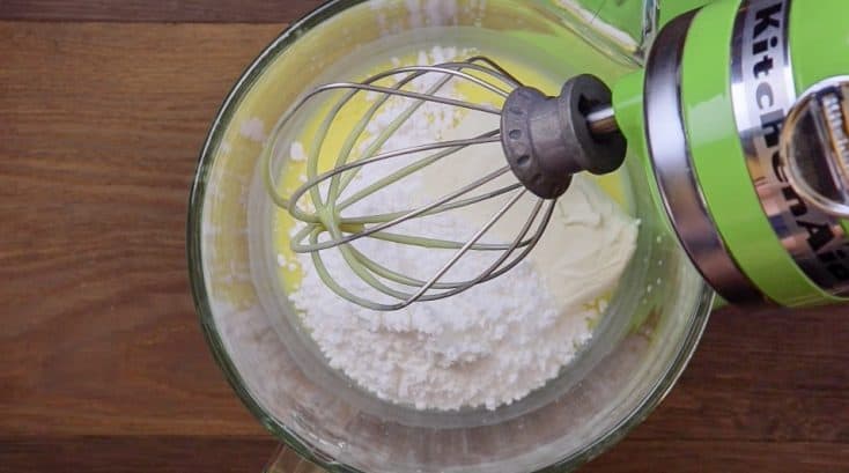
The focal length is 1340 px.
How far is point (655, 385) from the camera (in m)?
0.547
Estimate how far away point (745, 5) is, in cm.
42.3
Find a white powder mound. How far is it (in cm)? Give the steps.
Position in the image: (481, 317)
Endpoints: (304, 324), (630, 255)
Apparent span = √((630 - 304)² + (324 - 255)²) = 333 px
Real span ≈ 13.9 cm
Distance = focal length × real span / apparent span = 1340 × 13.9 / 333 = 55.9 cm
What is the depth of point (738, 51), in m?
0.414
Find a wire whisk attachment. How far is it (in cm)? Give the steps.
Position in the image: (378, 147)
Endpoints: (274, 202), (614, 123)
Apparent span = √((614 - 274)² + (202 - 123)²) = 349 px
Real span ≈ 14.1 cm
Distance = focal length × real span / apparent span = 1340 × 14.1 / 349 = 54.1 cm
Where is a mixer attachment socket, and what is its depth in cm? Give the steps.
Position in the image: (560, 134)
Endpoints: (504, 154), (613, 117)
Apparent span = √((613 - 504)² + (154 - 117)²) = 115 px
Real span ≈ 3.9 cm
Distance = focal length × real span / apparent span = 1340 × 3.9 / 115 = 45.4 cm
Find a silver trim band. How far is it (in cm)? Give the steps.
Position in the image: (683, 168)
Endpoints: (655, 41), (724, 297)
Apparent span = √((724 - 655)² + (297 - 41)²) = 265 px
Real span ≈ 8.5 cm
Distance = focal length × real span / apparent span = 1340 × 8.5 / 265 = 43.0 cm
